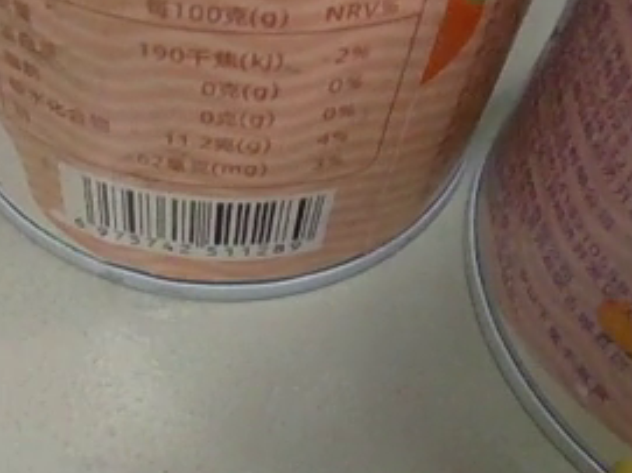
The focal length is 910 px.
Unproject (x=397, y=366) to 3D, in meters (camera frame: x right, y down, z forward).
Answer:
(0.009, 0.015, 0.108)

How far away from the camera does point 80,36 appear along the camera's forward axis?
7.6 centimetres

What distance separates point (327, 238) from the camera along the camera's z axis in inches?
4.12

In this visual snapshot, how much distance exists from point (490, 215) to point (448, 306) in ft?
0.040

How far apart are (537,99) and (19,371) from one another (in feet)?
0.212

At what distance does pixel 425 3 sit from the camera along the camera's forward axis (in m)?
0.077

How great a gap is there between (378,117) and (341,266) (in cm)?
2.8

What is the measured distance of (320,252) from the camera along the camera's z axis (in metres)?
0.107

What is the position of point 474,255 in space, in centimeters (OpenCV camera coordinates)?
(1.9, 0.2, 11.6)

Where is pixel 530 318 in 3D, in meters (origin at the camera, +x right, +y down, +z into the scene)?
(0.023, 0.009, 0.103)

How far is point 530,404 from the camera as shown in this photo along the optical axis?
0.106 m

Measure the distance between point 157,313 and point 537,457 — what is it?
0.150ft

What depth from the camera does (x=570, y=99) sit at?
9.0 centimetres

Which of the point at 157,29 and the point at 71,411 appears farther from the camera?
the point at 71,411

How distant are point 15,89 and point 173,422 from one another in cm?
4.0

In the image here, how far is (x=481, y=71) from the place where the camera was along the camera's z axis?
0.095m

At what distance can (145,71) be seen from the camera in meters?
0.078

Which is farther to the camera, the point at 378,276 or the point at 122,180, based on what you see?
the point at 378,276

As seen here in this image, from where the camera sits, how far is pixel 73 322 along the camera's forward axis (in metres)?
0.105

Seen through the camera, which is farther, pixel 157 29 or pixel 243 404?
pixel 243 404

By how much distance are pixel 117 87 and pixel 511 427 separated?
0.193 feet
